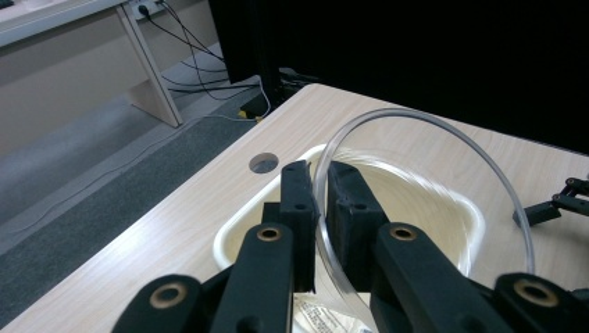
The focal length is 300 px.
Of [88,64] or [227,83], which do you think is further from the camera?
[227,83]

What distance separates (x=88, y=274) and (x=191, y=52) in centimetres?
154.0

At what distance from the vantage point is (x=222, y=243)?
219mm

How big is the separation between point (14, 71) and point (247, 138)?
118.5cm

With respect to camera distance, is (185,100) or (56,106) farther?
(185,100)

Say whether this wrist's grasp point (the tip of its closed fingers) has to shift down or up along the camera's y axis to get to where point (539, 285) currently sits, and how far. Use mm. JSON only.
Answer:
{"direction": "down", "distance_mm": 16}

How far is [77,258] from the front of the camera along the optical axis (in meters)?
1.197

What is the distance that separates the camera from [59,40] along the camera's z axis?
120.6 cm

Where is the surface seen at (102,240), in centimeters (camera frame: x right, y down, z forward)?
(-79.4, 31.1, 124.1)

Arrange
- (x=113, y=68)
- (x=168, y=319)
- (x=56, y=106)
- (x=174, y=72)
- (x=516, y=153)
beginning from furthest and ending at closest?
(x=174, y=72)
(x=113, y=68)
(x=56, y=106)
(x=516, y=153)
(x=168, y=319)

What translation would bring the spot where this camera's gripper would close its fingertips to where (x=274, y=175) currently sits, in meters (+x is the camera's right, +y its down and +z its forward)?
(-0.040, 0.008, 0.366)

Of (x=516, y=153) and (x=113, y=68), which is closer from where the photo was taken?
(x=516, y=153)

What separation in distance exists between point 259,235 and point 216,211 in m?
0.387

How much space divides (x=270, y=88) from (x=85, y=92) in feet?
2.898

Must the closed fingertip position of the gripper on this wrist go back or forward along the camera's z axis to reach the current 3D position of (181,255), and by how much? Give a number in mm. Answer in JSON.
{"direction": "forward", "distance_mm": 283}

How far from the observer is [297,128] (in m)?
0.551

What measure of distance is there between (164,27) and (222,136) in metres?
0.623

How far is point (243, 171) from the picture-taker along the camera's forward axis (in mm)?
492

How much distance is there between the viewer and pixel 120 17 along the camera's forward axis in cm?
133.6

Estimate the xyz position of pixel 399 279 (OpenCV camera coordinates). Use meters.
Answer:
(0.021, 0.023, 0.060)

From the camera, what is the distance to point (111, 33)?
4.394 ft

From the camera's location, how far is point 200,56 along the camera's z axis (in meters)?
2.338

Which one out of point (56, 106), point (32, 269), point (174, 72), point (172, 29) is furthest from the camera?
point (174, 72)

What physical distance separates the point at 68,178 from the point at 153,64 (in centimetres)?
74.7

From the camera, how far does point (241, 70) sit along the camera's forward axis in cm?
169.4

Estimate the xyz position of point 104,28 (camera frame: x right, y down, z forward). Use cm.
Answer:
(-82.7, -60.6, 131.1)

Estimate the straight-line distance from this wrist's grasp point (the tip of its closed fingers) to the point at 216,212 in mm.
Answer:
355
